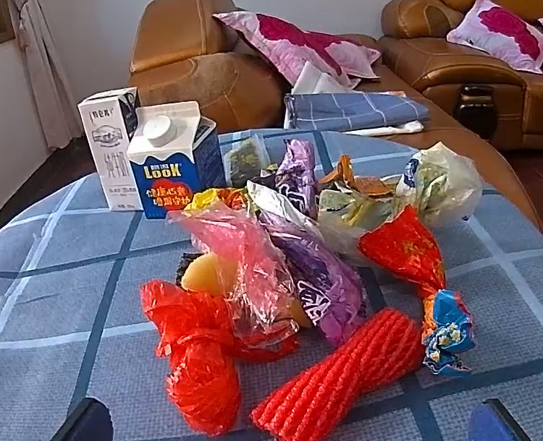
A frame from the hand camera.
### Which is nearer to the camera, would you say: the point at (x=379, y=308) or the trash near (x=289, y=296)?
The trash near (x=289, y=296)

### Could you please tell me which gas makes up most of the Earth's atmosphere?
Nitrogen

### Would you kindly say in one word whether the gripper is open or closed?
Open

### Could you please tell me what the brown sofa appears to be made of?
The brown sofa appears to be made of leather or a leather-like material.

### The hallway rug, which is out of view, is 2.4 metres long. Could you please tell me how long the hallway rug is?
The hallway rug is 2.4 metres long.

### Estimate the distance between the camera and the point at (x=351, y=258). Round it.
Approximately 31 cm

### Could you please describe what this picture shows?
A table covered with a blue checked cloth holds two cartons and a pile of crumpled colourful wrappers and plastic bags, with brown sofas and pink-and-white cushions behind it.

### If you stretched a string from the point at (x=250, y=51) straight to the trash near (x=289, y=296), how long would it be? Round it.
Approximately 139 cm

